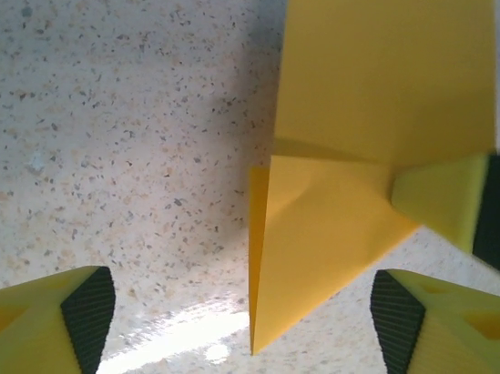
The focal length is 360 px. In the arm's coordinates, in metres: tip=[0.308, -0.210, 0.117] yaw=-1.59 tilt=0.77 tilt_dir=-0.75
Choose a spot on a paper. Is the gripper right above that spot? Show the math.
Paper: pixel (386, 91)
Going straight down, the gripper lands at: (130, 233)
Error right in the image ~ 0.098 m
Error up in the image ~ 0.071 m
Image right, in the arm's axes = (cos(yaw), sin(yaw)) = (cos(-1.59), sin(-1.59)) = (-0.019, -1.000)
Image up, in the arm's axes = (-sin(yaw), cos(yaw)) = (1.000, -0.019)
Move = error right * image right + error up * image up = 0.098 * (-0.019, -1.000) + 0.071 * (1.000, -0.019) = (0.069, -0.099) m
New position = tip + move = (0.308, -0.210) + (0.069, -0.099) = (0.377, -0.309) m
Distance to move = sqrt(0.069**2 + (-0.099)**2) = 0.121 m
Lined up (within 0.02 m)? 0.121 >= 0.02, so no
